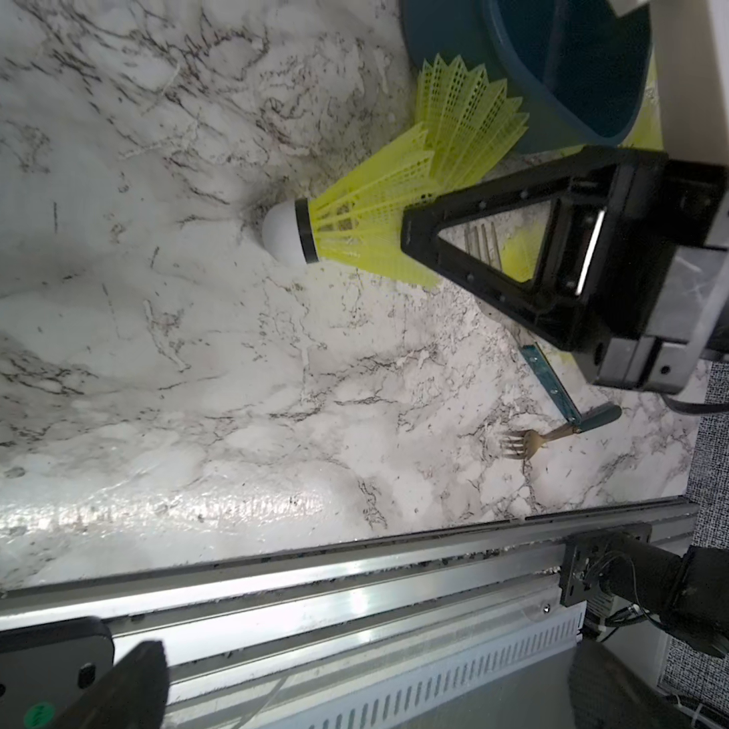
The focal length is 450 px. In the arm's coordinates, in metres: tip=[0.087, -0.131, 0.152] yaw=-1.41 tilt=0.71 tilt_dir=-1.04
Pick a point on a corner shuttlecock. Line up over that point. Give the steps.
Corner shuttlecock: pixel (345, 226)
Going straight down, the gripper lands at: (164, 467)
Offset right in the image: about 0.077 m
Offset up in the image: about 0.099 m
Image right, in the arm's axes = (cos(yaw), sin(yaw)) = (cos(-1.41), sin(-1.41)) = (0.160, -0.987)
Image up, in the arm's axes = (-sin(yaw), cos(yaw)) = (0.987, 0.160)
Move = offset right * image right + offset up * image up = 0.077 * (0.160, -0.987) + 0.099 * (0.987, 0.160) = (0.110, -0.060) m
New position = tip + move = (0.087, -0.131) + (0.110, -0.060) = (0.197, -0.191) m
Distance to move = sqrt(0.110^2 + (-0.060)^2) = 0.125 m
Lined up before the move (within 0.02 m)? 0.125 >= 0.02, so no
